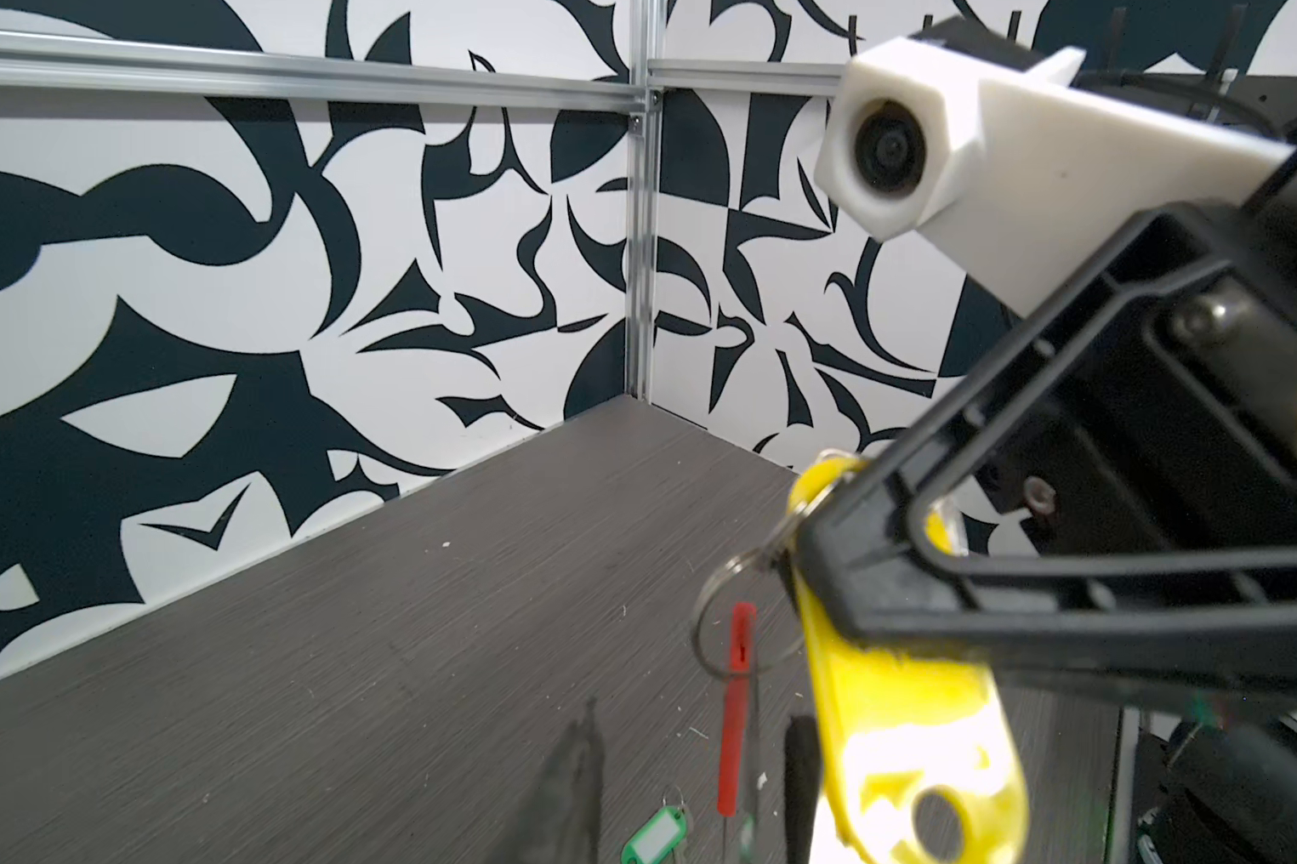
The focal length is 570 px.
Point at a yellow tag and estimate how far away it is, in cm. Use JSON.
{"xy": [911, 736], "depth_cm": 6.4}
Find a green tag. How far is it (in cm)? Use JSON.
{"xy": [653, 839], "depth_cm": 37.8}
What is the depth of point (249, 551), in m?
0.592
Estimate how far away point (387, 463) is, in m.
0.686
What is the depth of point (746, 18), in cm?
69.3
